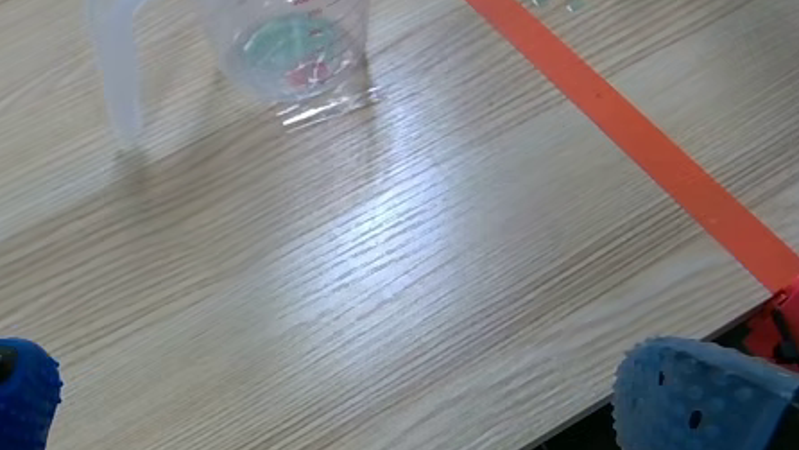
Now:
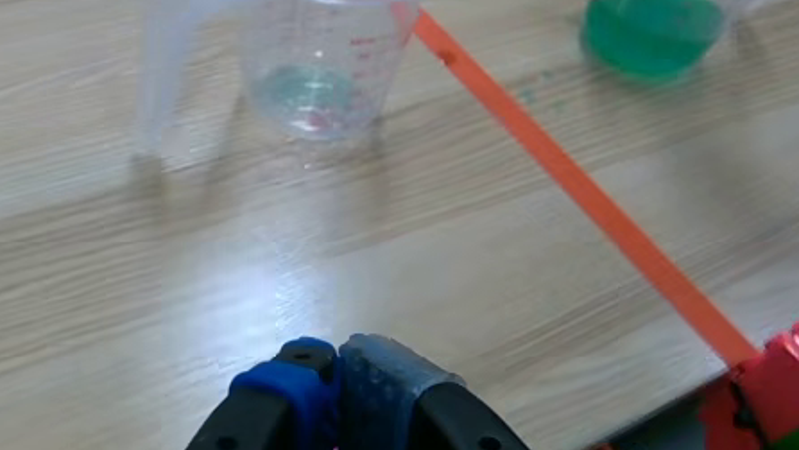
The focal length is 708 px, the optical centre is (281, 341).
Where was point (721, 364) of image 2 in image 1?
[762, 290]
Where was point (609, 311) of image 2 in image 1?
[628, 243]
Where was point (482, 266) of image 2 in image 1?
[481, 213]
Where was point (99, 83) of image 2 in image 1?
[82, 78]
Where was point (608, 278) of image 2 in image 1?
[628, 204]
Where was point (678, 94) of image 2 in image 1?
out of view
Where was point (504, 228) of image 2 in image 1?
[506, 164]
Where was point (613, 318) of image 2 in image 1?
[632, 251]
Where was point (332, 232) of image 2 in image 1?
[317, 200]
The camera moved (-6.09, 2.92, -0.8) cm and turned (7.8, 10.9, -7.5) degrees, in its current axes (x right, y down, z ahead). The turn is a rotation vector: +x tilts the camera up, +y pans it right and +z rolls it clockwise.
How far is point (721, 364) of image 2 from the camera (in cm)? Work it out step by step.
In image 1: (762, 290)
Lens distortion: small
With the camera's turn undone = (762, 290) rotated by (-7.8, -10.9, 7.5) degrees = (584, 436)
Parallax in x = 584 − 721 = -137 px
Pixels from centre = 584 − 281 = 303 px
Depth = (focal length × move right − pixels from centre × move ahead) / parallax = (708 × (-6.09) − 303 × (-0.8)) / (-137) = (-4311.72 − (-242.4)) / (-137) = -4069.32 / (-137) = 29.7 cm
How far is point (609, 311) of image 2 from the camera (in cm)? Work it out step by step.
In image 1: (628, 243)
Lens distortion: small
With the camera's turn undone = (628, 243) rotated by (-7.8, -10.9, 7.5) degrees = (475, 378)
Parallax in x = 475 − 609 = -134 px
Pixels from centre = 475 − 281 = 194 px
Depth = (focal length × move right − pixels from centre × move ahead) / parallax = (708 × (-6.09) − 194 × (-0.8)) / (-134) = (-4311.72 − (-155.2)) / (-134) = -4156.52 / (-134) = 31.0 cm
